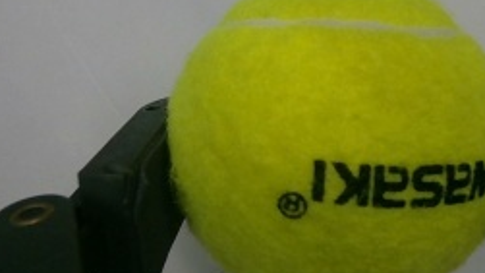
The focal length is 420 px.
The tennis ball near 341,113 has a width of 5.5 cm.
The estimated depth of the tennis ball near 341,113 from the camera is 6.0 cm.
